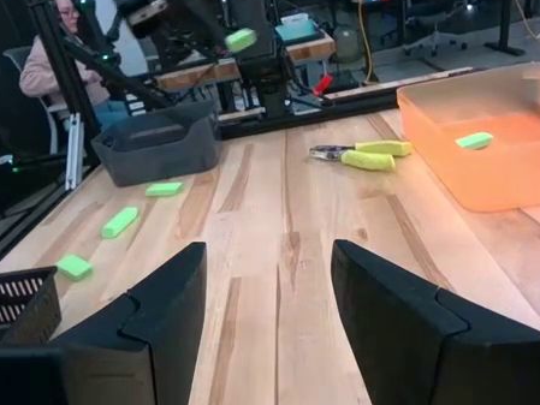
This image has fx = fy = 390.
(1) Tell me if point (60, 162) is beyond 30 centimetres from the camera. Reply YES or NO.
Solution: YES
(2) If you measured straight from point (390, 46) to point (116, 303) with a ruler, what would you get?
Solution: approximately 502.8 centimetres
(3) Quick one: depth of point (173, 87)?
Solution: approximately 169.4 centimetres
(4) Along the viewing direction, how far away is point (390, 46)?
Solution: approximately 455.4 centimetres
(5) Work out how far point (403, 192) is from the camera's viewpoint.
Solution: approximately 44.5 centimetres
